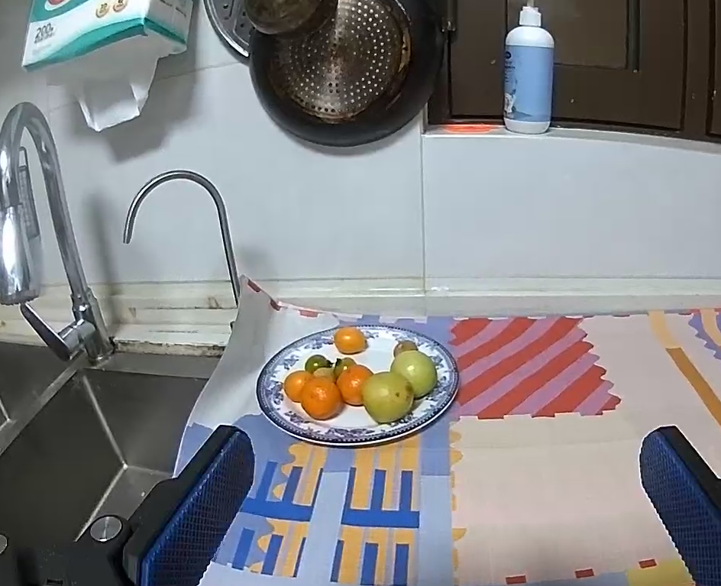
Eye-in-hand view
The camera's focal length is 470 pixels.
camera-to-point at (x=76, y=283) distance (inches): 23.3
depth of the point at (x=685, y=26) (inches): 17.9
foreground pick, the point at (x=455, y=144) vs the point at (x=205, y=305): point at (x=455, y=144)
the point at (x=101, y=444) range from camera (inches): 24.9
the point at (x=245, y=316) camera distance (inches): 21.7
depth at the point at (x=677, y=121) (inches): 20.3
